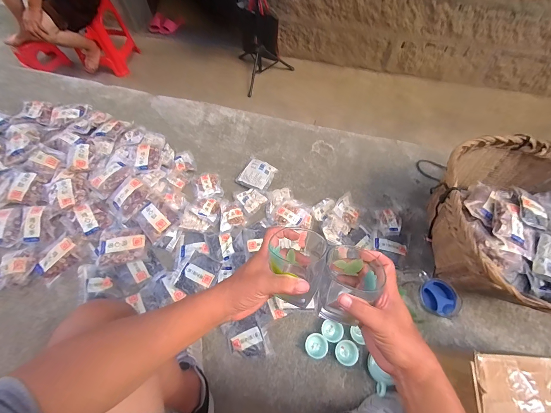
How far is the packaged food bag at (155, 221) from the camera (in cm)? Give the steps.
Edge pixels: (149, 240), (176, 212)
Physical span ~ 13.9 cm
Span in pixels = sqrt((176 - 149)**2 + (240 - 212)**2) = 39 px
Focal length ~ 260 px
Depth = focal length * physical span / span in pixels = 260 * 13.9 / 39 = 92.7 cm
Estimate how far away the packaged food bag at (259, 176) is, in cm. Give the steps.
Edge pixels: (264, 161), (249, 188)
Physical span ~ 12.4 cm
Span in pixels = sqrt((264 - 249)**2 + (188 - 161)**2) = 31 px
Depth = focal length * physical span / span in pixels = 260 * 12.4 / 31 = 104.0 cm
